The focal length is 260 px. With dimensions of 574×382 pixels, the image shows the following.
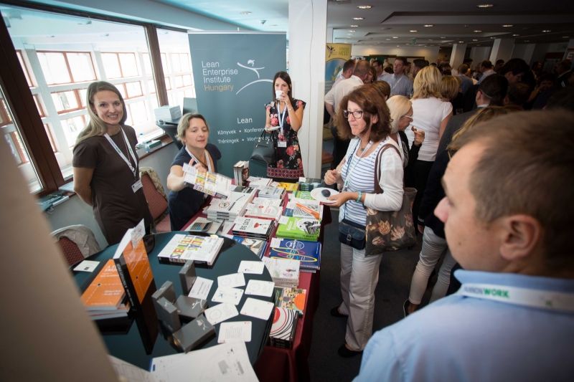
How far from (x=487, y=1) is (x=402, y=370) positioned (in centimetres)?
585

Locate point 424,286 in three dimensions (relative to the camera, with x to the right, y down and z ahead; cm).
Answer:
(112, 78, 216)

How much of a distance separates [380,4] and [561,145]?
16.6 feet

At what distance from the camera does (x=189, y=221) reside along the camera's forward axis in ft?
6.95

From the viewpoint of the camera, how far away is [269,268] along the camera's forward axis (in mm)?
1570

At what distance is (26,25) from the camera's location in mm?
2443

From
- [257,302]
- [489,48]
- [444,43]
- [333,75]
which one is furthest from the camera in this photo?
[489,48]

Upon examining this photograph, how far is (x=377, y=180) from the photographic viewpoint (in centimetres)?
159

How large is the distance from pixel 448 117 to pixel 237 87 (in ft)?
8.54

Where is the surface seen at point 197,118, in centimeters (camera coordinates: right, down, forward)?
(-76, -61, 224)

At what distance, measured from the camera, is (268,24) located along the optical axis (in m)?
7.56

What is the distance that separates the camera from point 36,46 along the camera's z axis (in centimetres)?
253

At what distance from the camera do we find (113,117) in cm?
202

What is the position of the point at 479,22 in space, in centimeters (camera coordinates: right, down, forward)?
(492, -431, 676)

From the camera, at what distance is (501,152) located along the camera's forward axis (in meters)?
0.46

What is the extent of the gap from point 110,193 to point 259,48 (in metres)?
2.59

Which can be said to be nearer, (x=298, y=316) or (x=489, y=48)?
(x=298, y=316)

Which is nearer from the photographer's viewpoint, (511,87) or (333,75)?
(511,87)

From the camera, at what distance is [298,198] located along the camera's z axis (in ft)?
7.35

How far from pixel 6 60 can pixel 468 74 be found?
8342mm

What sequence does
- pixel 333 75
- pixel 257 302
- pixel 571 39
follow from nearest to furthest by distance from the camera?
pixel 257 302, pixel 333 75, pixel 571 39

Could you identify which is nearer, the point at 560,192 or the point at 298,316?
the point at 560,192

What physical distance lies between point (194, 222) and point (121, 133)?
0.94 meters
